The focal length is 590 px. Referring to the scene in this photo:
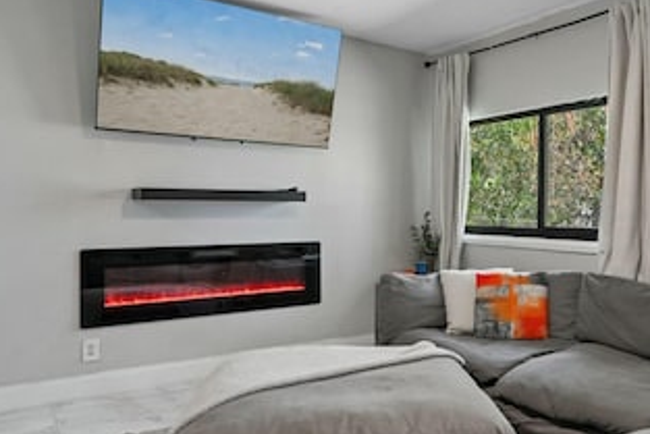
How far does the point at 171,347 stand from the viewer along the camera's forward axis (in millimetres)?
4223

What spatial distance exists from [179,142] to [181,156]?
97 millimetres

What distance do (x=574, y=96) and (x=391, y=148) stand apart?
5.62 feet

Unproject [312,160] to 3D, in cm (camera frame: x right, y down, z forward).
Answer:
(-6, -44, 470)

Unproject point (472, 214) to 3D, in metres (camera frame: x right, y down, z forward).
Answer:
(1.23, -0.02, 4.75)

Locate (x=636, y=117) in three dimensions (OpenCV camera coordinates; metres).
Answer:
(1.78, -0.57, 3.13)

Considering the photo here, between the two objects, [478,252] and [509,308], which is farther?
[478,252]

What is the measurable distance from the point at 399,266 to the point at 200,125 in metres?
2.02

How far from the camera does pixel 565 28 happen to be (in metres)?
3.79

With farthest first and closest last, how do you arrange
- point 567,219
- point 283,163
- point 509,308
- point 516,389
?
point 283,163 → point 567,219 → point 509,308 → point 516,389

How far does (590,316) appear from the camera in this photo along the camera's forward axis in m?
3.03

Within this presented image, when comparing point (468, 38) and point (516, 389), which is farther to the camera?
point (468, 38)

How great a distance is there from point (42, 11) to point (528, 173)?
3.27 metres

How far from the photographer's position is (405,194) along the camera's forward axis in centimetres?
513

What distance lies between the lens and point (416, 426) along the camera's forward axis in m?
1.77

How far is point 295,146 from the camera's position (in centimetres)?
457

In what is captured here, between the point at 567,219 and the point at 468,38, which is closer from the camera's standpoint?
the point at 567,219

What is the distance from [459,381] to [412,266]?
301 cm

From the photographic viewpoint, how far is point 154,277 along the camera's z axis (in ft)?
13.7

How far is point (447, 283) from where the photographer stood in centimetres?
357

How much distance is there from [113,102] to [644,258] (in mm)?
3283

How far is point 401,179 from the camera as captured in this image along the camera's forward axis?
201 inches

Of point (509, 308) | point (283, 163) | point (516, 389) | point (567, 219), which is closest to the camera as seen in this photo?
point (516, 389)
